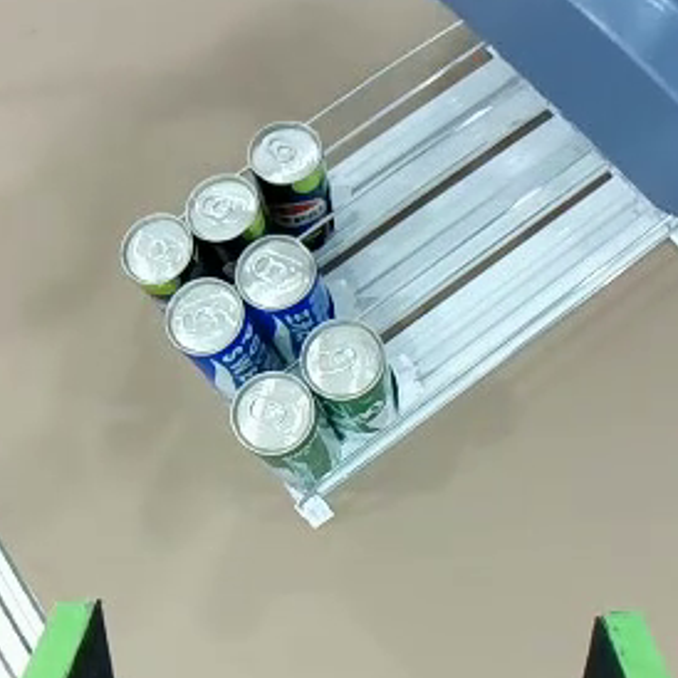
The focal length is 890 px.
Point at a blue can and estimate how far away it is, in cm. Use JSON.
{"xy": [211, 327], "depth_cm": 55.7}
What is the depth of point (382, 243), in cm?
70.4
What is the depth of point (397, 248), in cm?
70.1
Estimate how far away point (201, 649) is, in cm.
64.6
